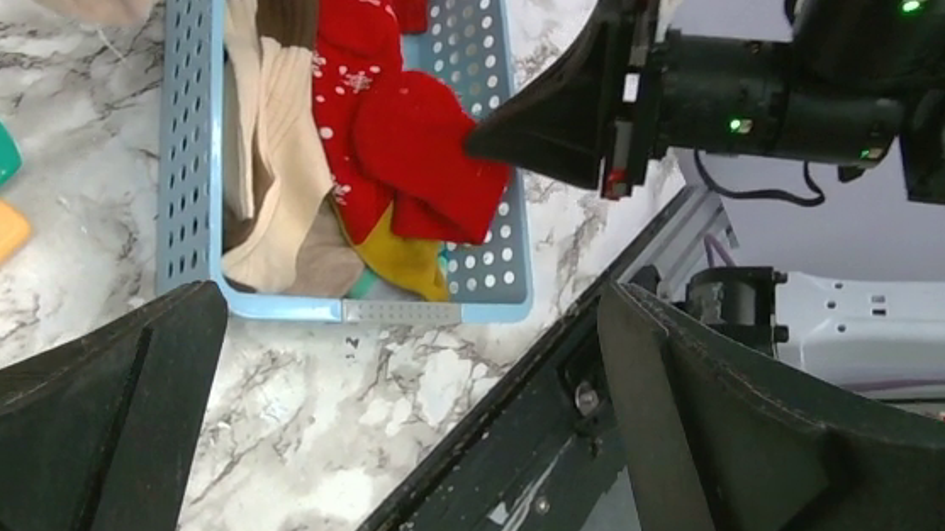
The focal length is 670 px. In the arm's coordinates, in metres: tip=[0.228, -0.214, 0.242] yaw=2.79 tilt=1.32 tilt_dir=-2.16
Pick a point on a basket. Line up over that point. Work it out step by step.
Basket: at (462, 50)
Spot straight below the gripper: (91, 380)
Offset right in the image: about 0.192 m
Offset up in the image: about 0.241 m
Image right, in the arm's axes = (cos(yaw), sin(yaw)) = (cos(2.79), sin(2.79)) = (-0.939, 0.344)
Image up, in the arm's axes = (-sin(yaw), cos(yaw)) = (-0.344, -0.939)
Move = offset right * image right + offset up * image up = 0.192 * (-0.939, 0.344) + 0.241 * (-0.344, -0.939) = (-0.263, -0.160) m
Target = tip + move = (0.228, -0.214) + (-0.263, -0.160) = (-0.035, -0.374) m
Distance to move = sqrt((-0.263)^2 + (-0.160)^2) = 0.308 m
Lined up already (within 0.02 m)? 0.308 >= 0.02, so no
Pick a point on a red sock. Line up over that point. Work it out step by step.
Red sock: at (409, 129)
Spot straight below the gripper: (91, 380)
Offset right in the image: about 0.128 m
Offset up in the image: about 0.146 m
Image right, in the arm's axes = (cos(yaw), sin(yaw)) = (cos(2.79), sin(2.79)) = (-0.939, 0.344)
Image up, in the arm's axes = (-sin(yaw), cos(yaw)) = (-0.344, -0.939)
Move = offset right * image right + offset up * image up = 0.128 * (-0.939, 0.344) + 0.146 * (-0.344, -0.939) = (-0.170, -0.093) m
Target = tip + move = (0.228, -0.214) + (-0.170, -0.093) = (0.058, -0.307) m
Distance to move = sqrt((-0.170)^2 + (-0.093)^2) = 0.194 m
Lined up already (within 0.02 m)? 0.194 >= 0.02, so no
